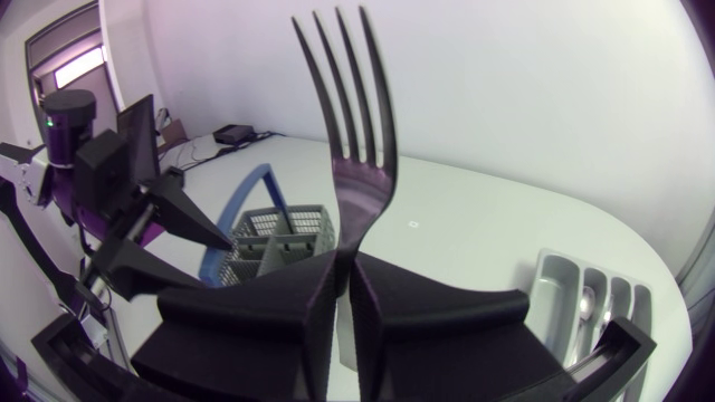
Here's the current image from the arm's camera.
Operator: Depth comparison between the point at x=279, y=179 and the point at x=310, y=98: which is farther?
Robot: The point at x=310, y=98, by depth.
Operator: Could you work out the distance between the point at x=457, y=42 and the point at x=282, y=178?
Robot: They're about 617 millimetres apart.
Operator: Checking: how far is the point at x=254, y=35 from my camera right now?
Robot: Around 855 millimetres.
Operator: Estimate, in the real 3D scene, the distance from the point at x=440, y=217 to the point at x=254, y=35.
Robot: Around 963 millimetres.
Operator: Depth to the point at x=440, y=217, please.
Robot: It's roughly 511 millimetres from the lens.
